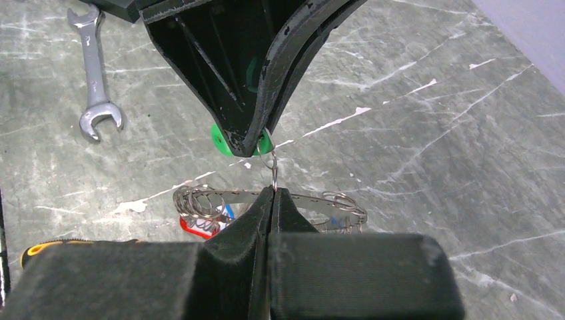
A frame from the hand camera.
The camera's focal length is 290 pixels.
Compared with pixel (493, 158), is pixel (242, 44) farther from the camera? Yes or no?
no

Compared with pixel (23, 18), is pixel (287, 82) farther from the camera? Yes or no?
no

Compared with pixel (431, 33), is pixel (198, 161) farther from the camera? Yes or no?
no

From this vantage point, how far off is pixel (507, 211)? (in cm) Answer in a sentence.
Measured from the camera, pixel (507, 211) is 33.5 centimeters away.

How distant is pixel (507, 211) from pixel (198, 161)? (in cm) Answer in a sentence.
The distance separating pixel (198, 161) and pixel (507, 211) is roughly 36.6 centimeters.

